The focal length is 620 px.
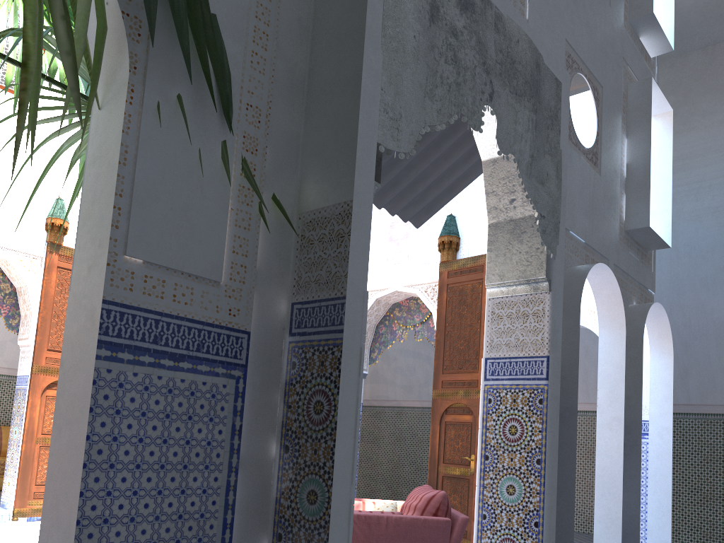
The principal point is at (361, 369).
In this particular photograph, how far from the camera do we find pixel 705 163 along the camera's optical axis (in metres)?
6.38

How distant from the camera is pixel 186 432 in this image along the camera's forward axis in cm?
147

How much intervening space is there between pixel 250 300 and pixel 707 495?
584 centimetres

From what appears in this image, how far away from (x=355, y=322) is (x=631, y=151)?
10.6ft

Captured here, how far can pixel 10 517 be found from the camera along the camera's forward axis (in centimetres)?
542

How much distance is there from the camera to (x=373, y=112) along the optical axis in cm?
157

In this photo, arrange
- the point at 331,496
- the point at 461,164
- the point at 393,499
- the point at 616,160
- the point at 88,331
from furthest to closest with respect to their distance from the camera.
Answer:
1. the point at 393,499
2. the point at 616,160
3. the point at 461,164
4. the point at 331,496
5. the point at 88,331

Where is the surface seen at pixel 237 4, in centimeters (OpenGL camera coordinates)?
(-32, 94, -160)

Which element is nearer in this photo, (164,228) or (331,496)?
(164,228)

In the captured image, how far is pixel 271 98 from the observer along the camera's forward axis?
5.54 feet

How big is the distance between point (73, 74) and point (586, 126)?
4.86m

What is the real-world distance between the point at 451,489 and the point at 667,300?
327cm

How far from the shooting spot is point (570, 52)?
10.8 feet

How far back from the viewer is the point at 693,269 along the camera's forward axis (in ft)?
20.7

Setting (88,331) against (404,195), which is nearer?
(88,331)

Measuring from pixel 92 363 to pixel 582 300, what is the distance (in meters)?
4.17

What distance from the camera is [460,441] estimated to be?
201 inches

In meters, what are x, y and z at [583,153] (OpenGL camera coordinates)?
(1.22, 1.18, -3.40)

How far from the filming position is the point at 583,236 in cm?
336

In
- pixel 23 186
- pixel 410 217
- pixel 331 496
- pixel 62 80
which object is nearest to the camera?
pixel 331 496

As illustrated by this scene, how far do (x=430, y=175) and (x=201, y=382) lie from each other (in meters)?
2.03

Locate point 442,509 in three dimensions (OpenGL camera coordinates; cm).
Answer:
(45, -78, -346)

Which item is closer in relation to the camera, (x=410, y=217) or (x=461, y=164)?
(x=461, y=164)
